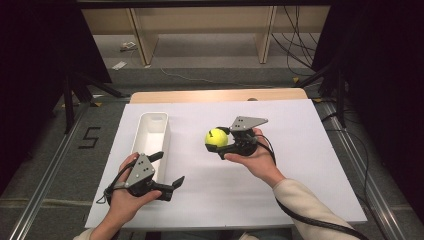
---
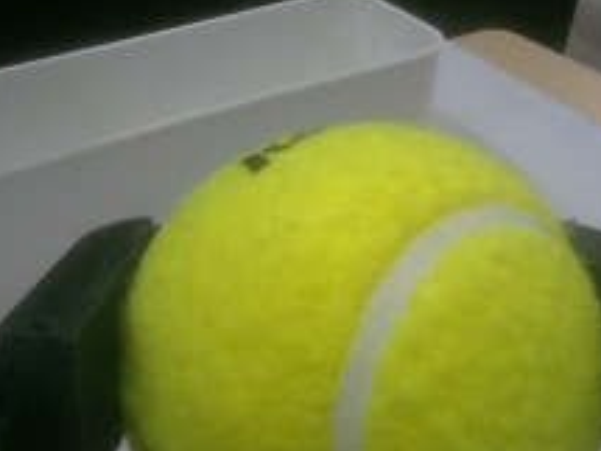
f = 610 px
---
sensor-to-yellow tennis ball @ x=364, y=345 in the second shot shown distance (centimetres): 6.0
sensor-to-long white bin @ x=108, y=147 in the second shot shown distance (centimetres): 23.8
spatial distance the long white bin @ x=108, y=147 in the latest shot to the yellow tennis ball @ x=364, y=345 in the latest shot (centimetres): 20.1
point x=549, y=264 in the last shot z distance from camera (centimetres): 7.0
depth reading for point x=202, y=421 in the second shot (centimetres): 6.5
